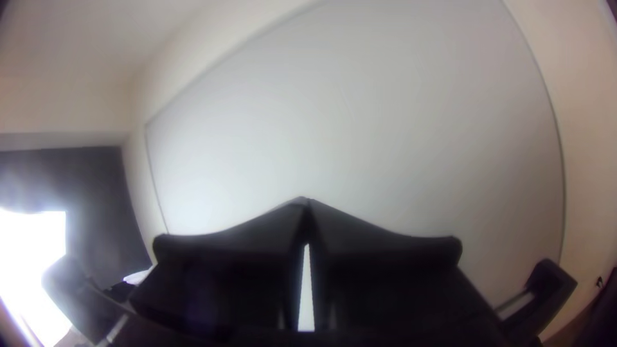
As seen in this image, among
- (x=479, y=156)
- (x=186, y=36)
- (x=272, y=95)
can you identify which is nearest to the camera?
(x=479, y=156)

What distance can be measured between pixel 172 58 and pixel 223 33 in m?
0.37

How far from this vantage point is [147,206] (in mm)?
1126

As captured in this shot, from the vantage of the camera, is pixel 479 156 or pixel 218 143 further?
pixel 218 143

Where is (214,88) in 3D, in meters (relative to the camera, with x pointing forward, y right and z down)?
(0.789, -0.369, -0.232)

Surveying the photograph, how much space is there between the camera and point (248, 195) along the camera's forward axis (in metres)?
0.77

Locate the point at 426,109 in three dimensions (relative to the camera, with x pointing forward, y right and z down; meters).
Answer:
(0.532, 0.317, -0.102)

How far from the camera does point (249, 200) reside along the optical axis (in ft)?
2.53

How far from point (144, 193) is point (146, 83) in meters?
0.69

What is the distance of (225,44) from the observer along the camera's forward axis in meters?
0.76

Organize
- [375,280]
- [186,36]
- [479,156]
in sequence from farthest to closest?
1. [186,36]
2. [479,156]
3. [375,280]

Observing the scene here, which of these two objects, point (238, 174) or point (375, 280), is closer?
point (375, 280)

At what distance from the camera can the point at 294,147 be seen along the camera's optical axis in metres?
0.68

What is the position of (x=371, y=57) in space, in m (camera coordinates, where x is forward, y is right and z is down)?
(0.574, 0.178, -0.256)

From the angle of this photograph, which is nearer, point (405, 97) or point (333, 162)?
point (405, 97)

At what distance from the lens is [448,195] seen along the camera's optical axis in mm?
523

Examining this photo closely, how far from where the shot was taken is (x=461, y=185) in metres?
0.51

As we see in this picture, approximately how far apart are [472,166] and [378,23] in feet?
1.62

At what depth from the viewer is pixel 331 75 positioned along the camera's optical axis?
62.1cm

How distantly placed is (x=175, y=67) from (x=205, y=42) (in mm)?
229

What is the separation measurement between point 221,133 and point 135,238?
4.559ft

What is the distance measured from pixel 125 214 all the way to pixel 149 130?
87.5 centimetres

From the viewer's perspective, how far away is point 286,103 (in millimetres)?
681
